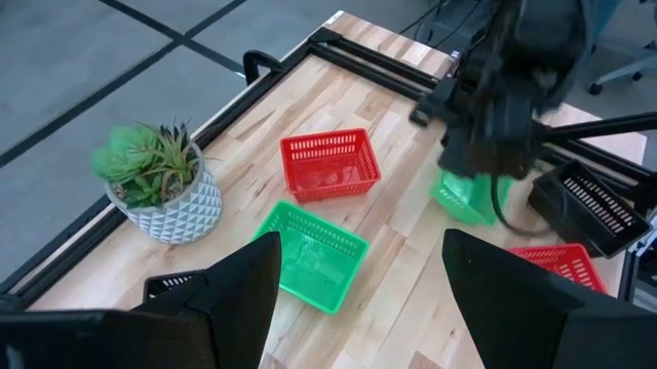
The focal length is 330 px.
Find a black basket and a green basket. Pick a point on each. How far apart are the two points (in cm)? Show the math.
Black basket: pixel (603, 224), depth ≈ 56.6 cm
Green basket: pixel (324, 251), depth ≈ 52.9 cm
Offset in the image plane ≈ 47.9 cm
Depth offset = 56.6 − 52.9 = 3.7 cm
Total distance = √(offset in the image plane² + depth offset²) = √(47.9² + 3.7²) = 48.0 cm
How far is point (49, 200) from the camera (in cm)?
153.5
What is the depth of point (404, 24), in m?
2.426
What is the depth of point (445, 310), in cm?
49.5
